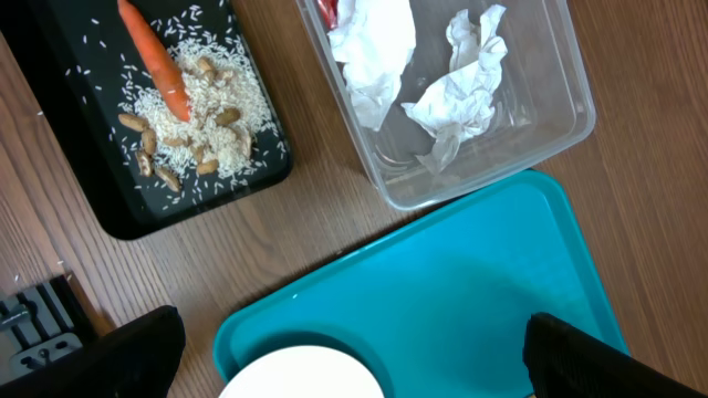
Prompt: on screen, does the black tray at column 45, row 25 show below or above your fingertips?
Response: above

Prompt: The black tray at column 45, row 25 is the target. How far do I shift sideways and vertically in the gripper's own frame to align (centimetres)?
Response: 28.6 centimetres left and 7.2 centimetres up

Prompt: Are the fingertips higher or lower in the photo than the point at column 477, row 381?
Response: higher

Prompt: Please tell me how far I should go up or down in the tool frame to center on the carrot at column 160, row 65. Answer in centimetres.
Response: 4.0 centimetres up

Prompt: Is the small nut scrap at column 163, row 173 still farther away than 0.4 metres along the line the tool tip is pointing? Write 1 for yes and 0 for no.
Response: 0

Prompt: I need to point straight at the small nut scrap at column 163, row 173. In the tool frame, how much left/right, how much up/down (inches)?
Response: 7.4 inches left and 2.3 inches down

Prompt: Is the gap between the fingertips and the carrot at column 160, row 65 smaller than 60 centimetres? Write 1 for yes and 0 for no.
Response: 1

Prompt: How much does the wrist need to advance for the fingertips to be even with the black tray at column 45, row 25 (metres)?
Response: 0.294 metres

